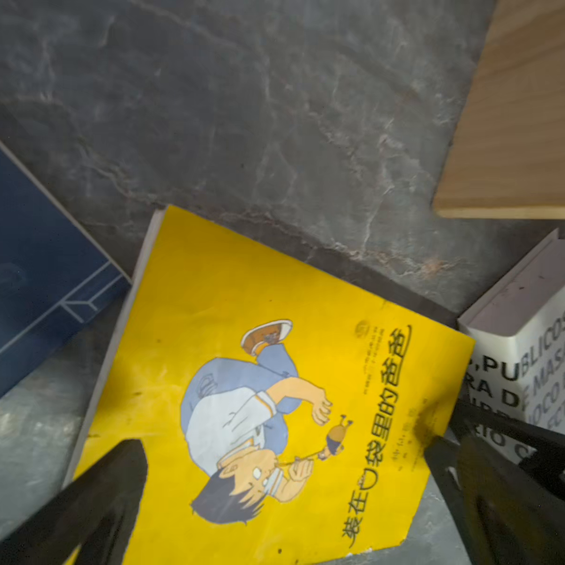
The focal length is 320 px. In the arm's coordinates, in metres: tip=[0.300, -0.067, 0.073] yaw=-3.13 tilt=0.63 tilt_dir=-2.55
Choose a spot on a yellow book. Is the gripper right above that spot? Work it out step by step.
Yellow book: at (281, 385)
Where the gripper would land: (233, 393)
Gap right in the image ≈ 0.023 m
Gap up in the image ≈ -0.002 m
Image right, in the arm's axes = (cos(yaw), sin(yaw)) = (cos(-3.13), sin(-3.13)) = (-1.000, -0.012)
Image up, in the arm's axes = (-sin(yaw), cos(yaw)) = (0.012, -1.000)
Move = gap right * image right + gap up * image up = 0.023 * (-1.000, -0.012) + (-0.002) * (0.012, -1.000) = (-0.023, 0.002) m
Target = tip + move = (0.300, -0.067) + (-0.023, 0.002) = (0.277, -0.065) m
Distance to move = sqrt((-0.023)^2 + 0.002^2) = 0.023 m
Lined up (within 0.02 m)? 0.023 >= 0.02, so no
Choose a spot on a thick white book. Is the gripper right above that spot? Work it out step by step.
Thick white book: at (544, 322)
Where the gripper would land: (233, 393)
Gap right in the image ≈ 0.214 m
Gap up in the image ≈ 0.005 m
Image right, in the arm's axes = (cos(yaw), sin(yaw)) = (cos(-3.13), sin(-3.13)) = (-1.000, -0.012)
Image up, in the arm's axes = (-sin(yaw), cos(yaw)) = (0.012, -1.000)
Move = gap right * image right + gap up * image up = 0.214 * (-1.000, -0.012) + 0.005 * (0.012, -1.000) = (-0.214, -0.008) m
Target = tip + move = (0.300, -0.067) + (-0.214, -0.008) = (0.086, -0.075) m
Distance to move = sqrt((-0.214)^2 + (-0.008)^2) = 0.214 m
Lined up (within 0.02 m)? 0.214 >= 0.02, so no
